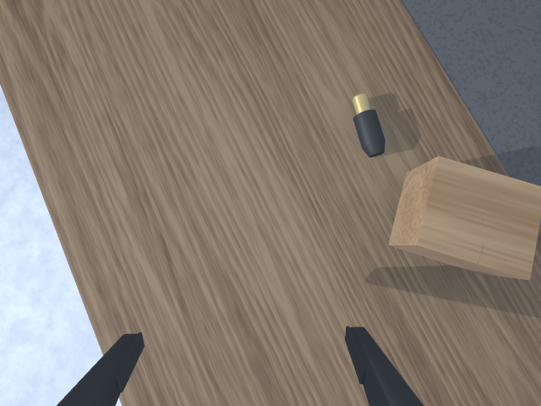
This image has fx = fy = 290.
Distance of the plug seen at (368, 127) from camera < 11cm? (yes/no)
no
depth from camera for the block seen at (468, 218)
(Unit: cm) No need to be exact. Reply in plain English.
Around 15cm.
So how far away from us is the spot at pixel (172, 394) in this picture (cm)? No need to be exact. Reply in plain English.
About 17cm from the camera.
